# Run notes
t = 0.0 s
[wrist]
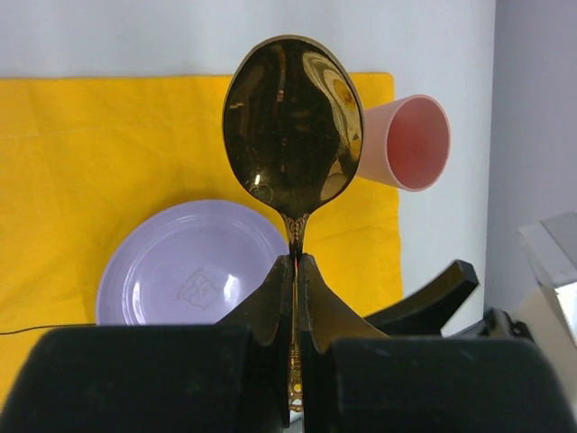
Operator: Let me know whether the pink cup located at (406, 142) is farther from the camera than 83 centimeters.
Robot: no
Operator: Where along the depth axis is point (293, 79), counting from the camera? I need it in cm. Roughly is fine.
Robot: 12
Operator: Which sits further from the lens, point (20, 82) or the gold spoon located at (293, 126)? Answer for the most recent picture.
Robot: point (20, 82)
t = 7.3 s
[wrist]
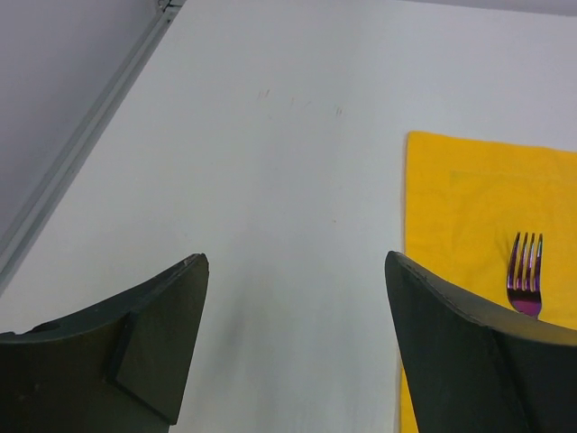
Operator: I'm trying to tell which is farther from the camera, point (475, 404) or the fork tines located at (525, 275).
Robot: fork tines located at (525, 275)
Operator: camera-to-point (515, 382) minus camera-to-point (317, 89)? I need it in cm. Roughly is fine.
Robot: -36
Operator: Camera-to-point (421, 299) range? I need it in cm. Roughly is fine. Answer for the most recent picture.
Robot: 11
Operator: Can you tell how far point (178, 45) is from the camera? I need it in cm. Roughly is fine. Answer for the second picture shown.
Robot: 47
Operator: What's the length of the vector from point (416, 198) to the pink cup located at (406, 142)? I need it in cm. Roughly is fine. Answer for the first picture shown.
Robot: 16
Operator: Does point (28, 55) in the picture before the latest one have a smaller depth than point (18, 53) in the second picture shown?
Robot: yes
